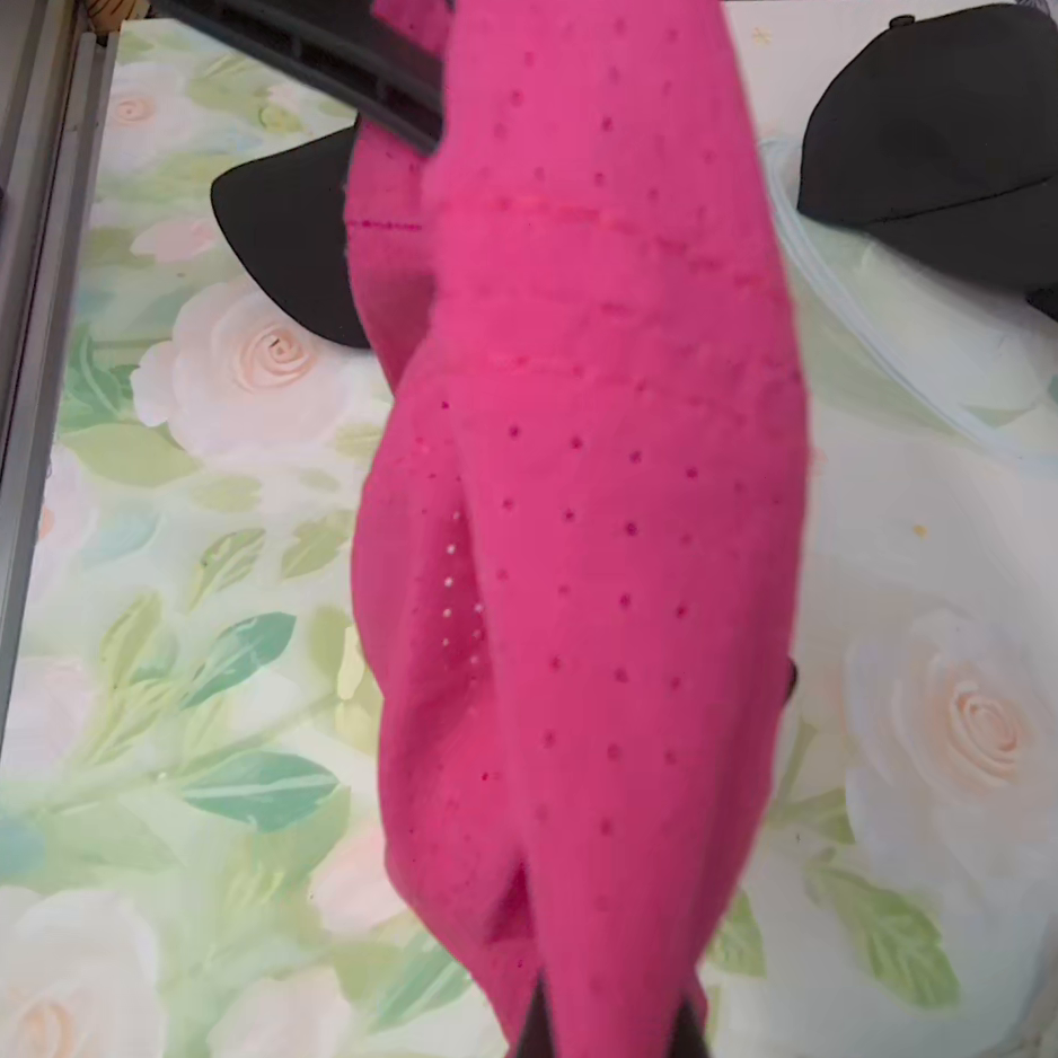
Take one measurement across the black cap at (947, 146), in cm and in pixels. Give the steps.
Actual size: about 16.7 cm
Opposite edges: (870, 43), (1052, 285)
Size in the image = sqrt((1052 - 870)^2 + (285 - 43)^2) = 303 px
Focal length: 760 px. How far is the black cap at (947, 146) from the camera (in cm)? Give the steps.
Depth = focal length * actual size / size in the image = 760 * 16.7 / 303 = 41.9 cm
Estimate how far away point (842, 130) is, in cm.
44.8
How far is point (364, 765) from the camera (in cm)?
28.5
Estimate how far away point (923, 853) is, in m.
0.289
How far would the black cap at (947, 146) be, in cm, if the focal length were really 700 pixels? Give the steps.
Depth = focal length * actual size / size in the image = 700 * 16.7 / 303 = 38.6 cm
